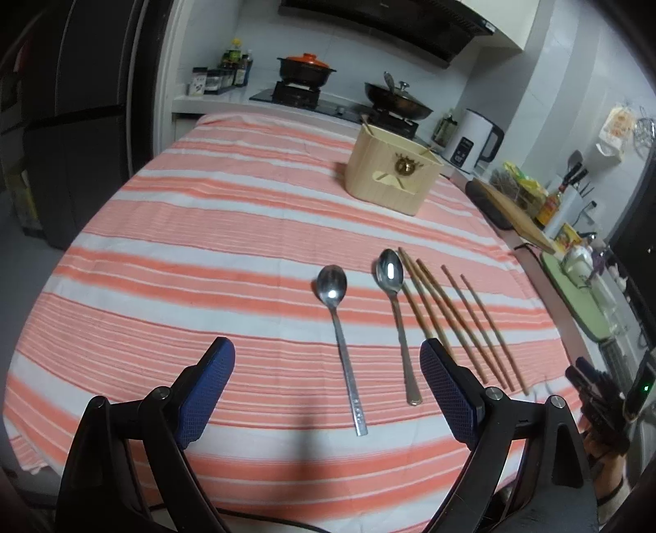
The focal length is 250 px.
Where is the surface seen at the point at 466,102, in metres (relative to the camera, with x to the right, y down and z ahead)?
(0.776, -0.928, 1.004)

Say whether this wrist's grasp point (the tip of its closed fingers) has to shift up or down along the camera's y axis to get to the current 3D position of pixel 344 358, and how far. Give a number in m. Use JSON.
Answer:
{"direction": "down", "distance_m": 0.047}

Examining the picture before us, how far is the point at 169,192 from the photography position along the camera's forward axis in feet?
1.06

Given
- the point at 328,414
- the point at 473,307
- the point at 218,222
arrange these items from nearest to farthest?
the point at 328,414, the point at 218,222, the point at 473,307

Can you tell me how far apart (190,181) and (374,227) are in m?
0.32

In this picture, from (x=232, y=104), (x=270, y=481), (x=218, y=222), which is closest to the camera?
(x=270, y=481)

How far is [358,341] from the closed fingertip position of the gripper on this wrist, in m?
0.13

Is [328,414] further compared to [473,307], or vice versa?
[473,307]

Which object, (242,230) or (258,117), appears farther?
(258,117)

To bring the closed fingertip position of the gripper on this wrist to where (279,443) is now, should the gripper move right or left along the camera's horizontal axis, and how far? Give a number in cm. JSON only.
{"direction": "left", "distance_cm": 3.5}

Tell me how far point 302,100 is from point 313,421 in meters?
1.03

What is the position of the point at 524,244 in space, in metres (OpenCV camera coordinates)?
(0.498, -0.067, 0.491)

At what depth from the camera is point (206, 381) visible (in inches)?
3.12

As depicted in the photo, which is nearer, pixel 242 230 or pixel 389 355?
pixel 389 355

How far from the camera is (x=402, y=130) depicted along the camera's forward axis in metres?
0.93

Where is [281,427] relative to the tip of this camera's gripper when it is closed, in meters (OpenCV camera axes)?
(-0.034, 0.086, 0.037)

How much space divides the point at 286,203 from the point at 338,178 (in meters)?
0.18

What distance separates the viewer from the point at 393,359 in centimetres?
24.2

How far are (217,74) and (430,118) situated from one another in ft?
3.72

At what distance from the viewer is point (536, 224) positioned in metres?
0.75

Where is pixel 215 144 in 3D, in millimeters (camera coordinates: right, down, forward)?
(-250, -285, 481)

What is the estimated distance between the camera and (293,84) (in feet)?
2.66

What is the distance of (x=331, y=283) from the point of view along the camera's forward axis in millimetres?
266

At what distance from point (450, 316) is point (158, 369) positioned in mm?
337

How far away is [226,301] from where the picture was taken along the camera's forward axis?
23.4cm

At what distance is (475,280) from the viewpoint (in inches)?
15.75

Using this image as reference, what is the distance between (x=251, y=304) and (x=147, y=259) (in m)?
0.14
